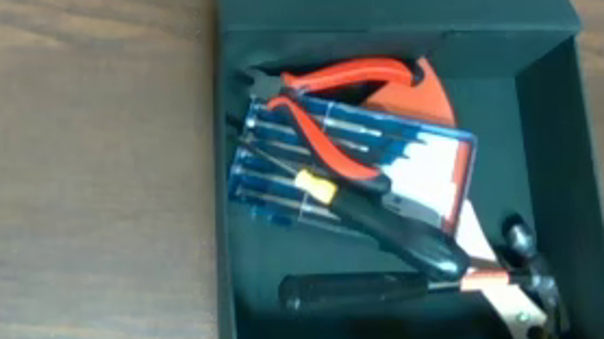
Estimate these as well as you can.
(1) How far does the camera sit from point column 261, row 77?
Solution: 15.6 in from the camera.
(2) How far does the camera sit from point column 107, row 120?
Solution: 16.2 in from the camera.
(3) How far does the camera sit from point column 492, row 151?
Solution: 17.5 in from the camera.
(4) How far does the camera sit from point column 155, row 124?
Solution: 16.4 in from the camera.
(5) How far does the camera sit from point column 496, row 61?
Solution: 16.6 in from the camera.
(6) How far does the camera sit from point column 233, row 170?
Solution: 15.7 in from the camera.
